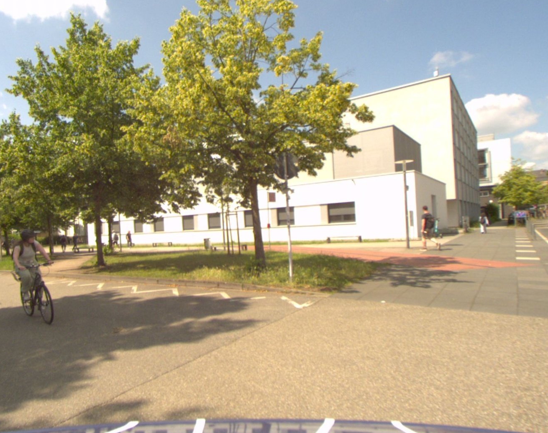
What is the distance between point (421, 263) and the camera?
525 inches

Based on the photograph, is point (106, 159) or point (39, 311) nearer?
point (39, 311)

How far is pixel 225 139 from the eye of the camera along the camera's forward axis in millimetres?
9250

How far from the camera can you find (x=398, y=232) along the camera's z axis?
27.4 metres

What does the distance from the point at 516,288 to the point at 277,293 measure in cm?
500

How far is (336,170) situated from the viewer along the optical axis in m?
31.5

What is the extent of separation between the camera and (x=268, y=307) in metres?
7.35

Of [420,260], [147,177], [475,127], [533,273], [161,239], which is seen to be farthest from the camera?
[475,127]

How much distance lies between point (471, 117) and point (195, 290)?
6471 cm

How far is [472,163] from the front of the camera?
202ft

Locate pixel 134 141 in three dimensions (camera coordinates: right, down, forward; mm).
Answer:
(-3228, -1713, 8279)

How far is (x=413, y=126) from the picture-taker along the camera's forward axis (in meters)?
45.4

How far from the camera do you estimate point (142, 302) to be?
8089 millimetres

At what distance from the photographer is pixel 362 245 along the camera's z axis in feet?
78.7

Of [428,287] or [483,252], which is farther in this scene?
[483,252]

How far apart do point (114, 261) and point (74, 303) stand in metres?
10.7

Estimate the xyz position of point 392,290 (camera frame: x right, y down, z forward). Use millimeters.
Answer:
(2421, 1602, 8811)

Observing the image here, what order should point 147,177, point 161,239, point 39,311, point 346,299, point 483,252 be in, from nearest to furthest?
point 39,311
point 346,299
point 147,177
point 483,252
point 161,239

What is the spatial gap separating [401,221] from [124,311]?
22.9 metres

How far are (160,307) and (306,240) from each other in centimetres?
2315

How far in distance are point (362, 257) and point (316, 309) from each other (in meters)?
9.30

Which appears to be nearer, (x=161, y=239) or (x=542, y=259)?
(x=542, y=259)

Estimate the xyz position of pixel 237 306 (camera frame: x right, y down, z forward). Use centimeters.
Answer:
(-79, 179, 756)
